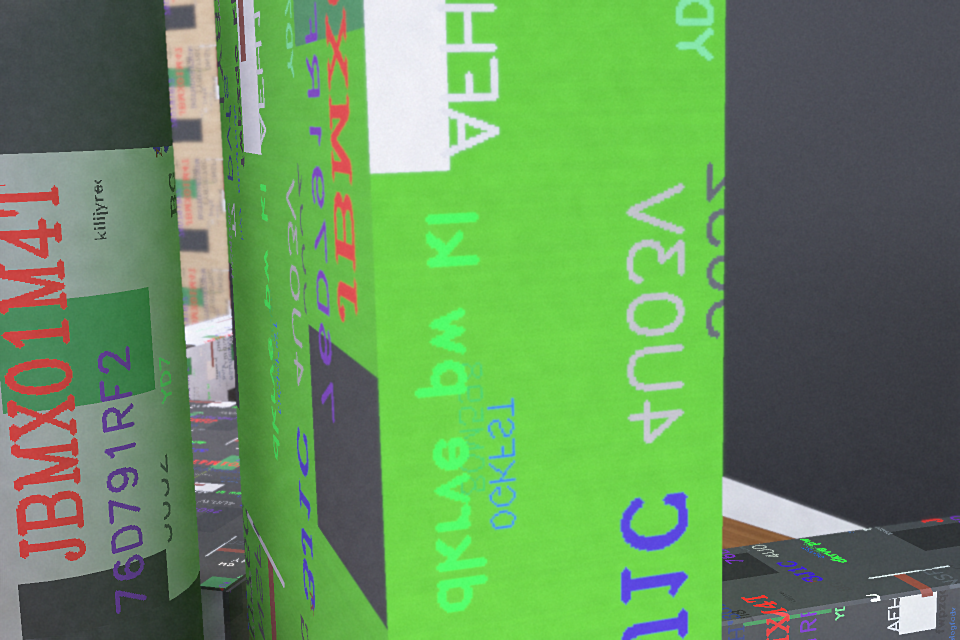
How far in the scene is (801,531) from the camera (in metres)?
0.481

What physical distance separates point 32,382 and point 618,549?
5.77 inches

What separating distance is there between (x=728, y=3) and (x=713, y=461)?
0.738m

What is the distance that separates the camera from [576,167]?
0.650ft

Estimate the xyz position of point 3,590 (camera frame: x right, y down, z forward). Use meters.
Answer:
(-0.108, 0.061, 0.294)

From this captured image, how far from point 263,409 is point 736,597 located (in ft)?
0.400

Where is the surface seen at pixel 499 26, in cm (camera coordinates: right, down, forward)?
(0.3, -4.3, 19.1)

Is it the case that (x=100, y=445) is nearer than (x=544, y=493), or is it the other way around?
(x=544, y=493)

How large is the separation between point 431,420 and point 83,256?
12.7 cm

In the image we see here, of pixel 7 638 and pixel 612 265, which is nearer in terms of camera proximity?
pixel 612 265

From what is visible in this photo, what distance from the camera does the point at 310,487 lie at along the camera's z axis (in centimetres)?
25.5

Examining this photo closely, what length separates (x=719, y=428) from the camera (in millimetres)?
213

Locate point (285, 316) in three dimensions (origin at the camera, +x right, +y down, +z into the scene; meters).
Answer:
(-0.040, -0.001, 0.268)

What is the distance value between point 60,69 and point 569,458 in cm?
15.2

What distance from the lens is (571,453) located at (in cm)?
20.5

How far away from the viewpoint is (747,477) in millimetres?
930

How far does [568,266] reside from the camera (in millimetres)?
200

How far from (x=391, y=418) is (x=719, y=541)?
61 millimetres

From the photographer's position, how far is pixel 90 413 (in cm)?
29.5

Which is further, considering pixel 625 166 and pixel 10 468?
pixel 10 468

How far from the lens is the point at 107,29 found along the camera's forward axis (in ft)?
0.950
